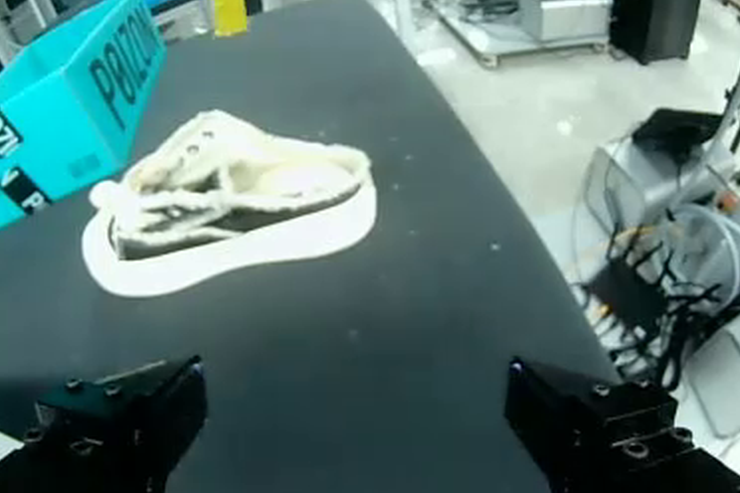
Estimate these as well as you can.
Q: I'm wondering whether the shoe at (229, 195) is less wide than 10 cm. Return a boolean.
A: False
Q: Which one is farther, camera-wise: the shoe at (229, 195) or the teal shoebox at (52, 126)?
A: The teal shoebox.
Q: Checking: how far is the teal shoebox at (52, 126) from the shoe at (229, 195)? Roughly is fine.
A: 32 cm.
